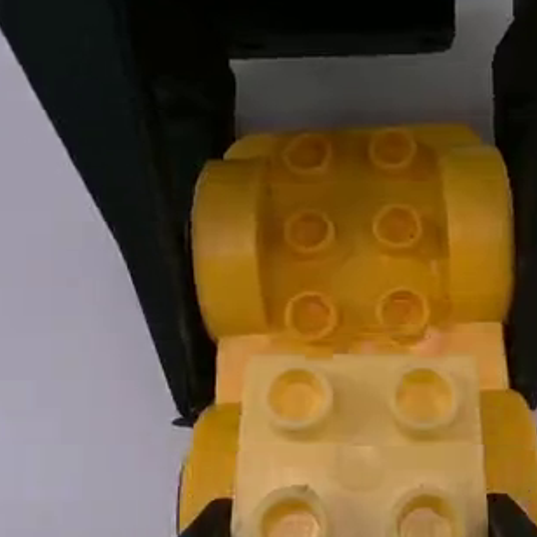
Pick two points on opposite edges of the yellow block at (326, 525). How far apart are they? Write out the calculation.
True span ≈ 3.1 cm
Edges: (234, 525), (485, 525)
Span in pixels = 485 - 234 = 251 px
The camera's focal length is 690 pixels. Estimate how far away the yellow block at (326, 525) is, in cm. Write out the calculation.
Distance = focal length × true span / span in pixels = 690 × 3.1 / 251 = 8.5 cm
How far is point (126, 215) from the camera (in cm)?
10.9
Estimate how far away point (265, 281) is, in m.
0.12
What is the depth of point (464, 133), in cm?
13.1
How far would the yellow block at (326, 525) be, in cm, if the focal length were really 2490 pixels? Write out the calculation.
Distance = focal length × true span / span in pixels = 2490 × 3.1 / 251 = 30.8 cm
